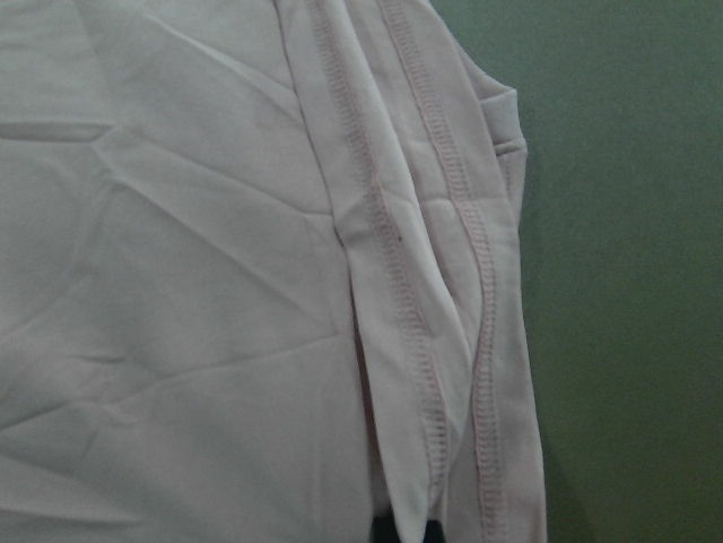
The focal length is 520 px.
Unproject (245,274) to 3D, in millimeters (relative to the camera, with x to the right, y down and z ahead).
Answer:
(-40, 2, 179)

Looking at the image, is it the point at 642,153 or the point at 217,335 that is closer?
the point at 217,335

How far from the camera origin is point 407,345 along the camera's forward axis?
17.1cm

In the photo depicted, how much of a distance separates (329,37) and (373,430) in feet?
0.480

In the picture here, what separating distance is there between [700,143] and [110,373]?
227 mm

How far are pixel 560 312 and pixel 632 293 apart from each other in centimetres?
2.6

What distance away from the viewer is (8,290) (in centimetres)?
17.7

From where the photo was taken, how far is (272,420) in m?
0.167

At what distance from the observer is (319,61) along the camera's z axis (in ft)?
0.655

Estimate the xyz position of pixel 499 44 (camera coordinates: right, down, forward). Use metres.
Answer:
(0.054, -0.089, 0.207)

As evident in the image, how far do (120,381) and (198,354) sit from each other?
2.6cm

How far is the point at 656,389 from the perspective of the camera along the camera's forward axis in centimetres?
17.2

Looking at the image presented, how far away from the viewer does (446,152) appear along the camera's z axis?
0.192m

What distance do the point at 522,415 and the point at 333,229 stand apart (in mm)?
88

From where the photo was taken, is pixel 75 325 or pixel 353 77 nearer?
pixel 75 325

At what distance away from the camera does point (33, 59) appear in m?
0.201

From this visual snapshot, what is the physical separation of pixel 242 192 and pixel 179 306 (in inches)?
1.78

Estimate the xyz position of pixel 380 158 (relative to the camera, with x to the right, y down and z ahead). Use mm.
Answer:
(6, -40, 190)

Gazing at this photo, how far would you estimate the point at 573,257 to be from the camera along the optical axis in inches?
7.24

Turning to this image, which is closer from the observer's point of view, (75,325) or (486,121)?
(75,325)

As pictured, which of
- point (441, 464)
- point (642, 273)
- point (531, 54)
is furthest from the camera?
point (531, 54)

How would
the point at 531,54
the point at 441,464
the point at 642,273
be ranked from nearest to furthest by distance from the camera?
1. the point at 441,464
2. the point at 642,273
3. the point at 531,54

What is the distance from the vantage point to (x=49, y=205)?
0.186 meters
